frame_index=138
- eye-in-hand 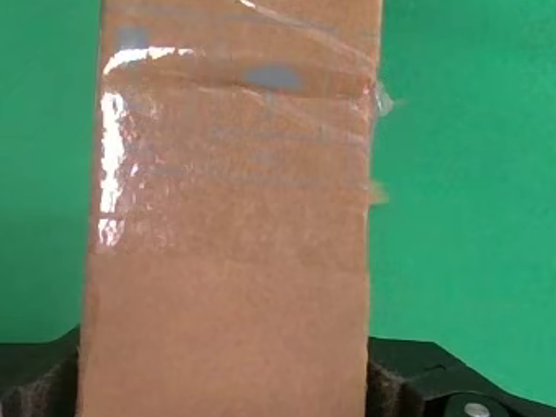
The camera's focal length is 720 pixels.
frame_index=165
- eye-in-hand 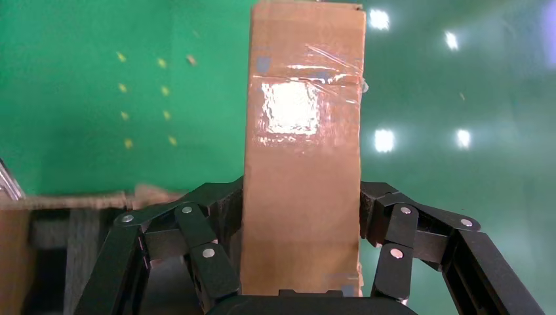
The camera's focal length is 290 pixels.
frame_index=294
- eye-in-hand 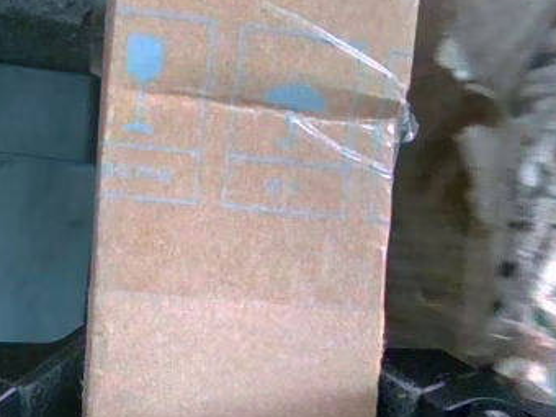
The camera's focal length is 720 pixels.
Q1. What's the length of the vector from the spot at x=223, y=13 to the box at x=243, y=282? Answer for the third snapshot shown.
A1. It comes to 2 inches.

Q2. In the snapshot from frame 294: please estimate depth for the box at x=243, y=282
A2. About 5 inches from the camera.

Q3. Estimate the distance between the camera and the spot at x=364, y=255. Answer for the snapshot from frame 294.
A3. Around 5 inches.

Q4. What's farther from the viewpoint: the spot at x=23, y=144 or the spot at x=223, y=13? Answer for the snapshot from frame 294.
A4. the spot at x=23, y=144

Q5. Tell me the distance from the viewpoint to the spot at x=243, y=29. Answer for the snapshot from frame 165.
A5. Estimated at 23 inches.

